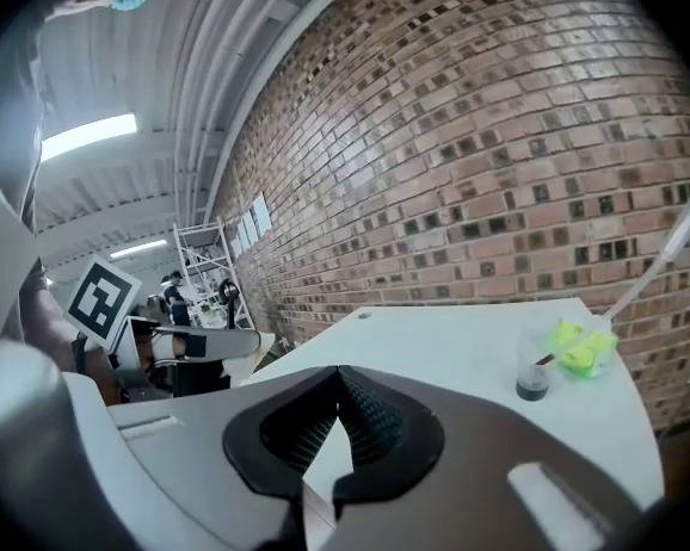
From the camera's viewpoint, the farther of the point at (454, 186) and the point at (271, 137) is the point at (271, 137).
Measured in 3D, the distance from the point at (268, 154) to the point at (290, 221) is 526 mm.
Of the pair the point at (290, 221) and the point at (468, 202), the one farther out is the point at (290, 221).
